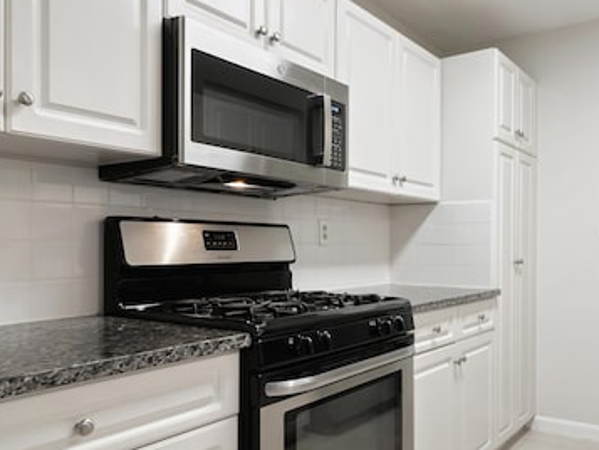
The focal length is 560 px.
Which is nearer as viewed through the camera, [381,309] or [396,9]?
[381,309]

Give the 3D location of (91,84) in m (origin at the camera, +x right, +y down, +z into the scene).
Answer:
(-0.51, -0.35, 1.49)

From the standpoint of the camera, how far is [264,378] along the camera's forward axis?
144cm

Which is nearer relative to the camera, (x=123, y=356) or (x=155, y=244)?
(x=123, y=356)

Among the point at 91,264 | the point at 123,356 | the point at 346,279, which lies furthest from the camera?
the point at 346,279

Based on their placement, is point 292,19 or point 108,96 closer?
point 108,96

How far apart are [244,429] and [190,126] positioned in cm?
84

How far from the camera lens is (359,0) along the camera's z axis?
301 cm

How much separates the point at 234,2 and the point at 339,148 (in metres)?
0.63

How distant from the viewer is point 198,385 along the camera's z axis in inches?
53.1

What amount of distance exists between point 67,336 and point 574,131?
9.80 ft

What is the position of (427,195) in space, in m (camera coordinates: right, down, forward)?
(0.67, -0.15, 2.86)

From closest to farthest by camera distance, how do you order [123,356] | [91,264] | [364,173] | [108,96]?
[123,356] → [108,96] → [91,264] → [364,173]

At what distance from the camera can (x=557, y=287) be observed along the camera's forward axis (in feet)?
10.7

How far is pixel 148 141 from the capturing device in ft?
5.30

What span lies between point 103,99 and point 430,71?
1886 mm

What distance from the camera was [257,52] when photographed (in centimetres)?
184

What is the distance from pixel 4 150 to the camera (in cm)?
158

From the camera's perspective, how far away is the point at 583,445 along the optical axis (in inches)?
119

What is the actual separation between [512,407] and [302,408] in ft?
6.35

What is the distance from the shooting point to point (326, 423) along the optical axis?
1632 millimetres

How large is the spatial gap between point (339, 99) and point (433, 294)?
3.23 feet

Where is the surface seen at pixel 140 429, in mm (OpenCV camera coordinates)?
(-332, 434, 1234)
